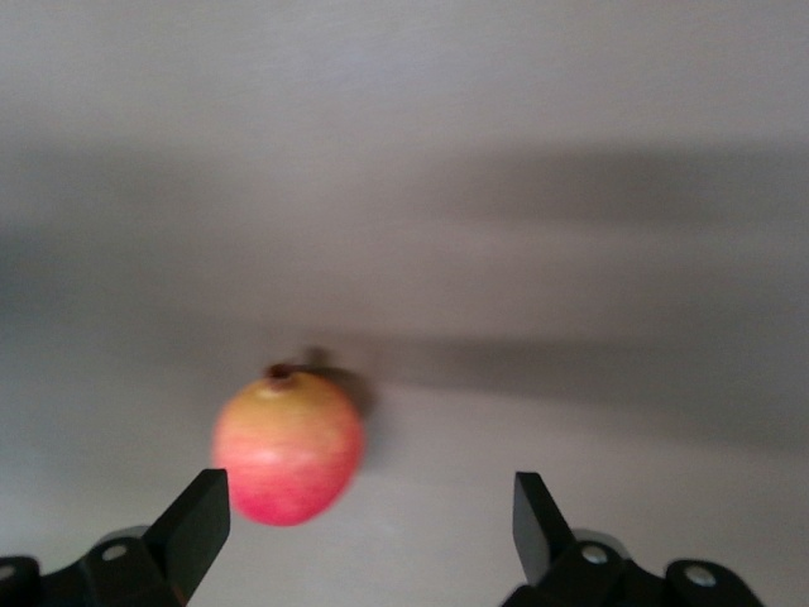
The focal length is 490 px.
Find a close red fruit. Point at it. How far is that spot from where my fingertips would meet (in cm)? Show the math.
Where the fingertips would meet: at (375, 483), depth ≈ 16.4 cm
Close red fruit: at (287, 435), depth ≈ 22.5 cm
Ahead = object depth − fingertip depth = 22.5 − 16.4 = 6.1 cm
Right of the fingertips ≈ -4.5 cm
Down from the fingertips ≈ 0.0 cm
Distance = √(ahead² + right² + down²) = √(6.1² + (-4.5)² + 0.0²) = 7.6 cm
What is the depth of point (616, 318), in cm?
23.9
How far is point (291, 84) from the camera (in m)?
0.224
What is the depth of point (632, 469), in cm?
27.1
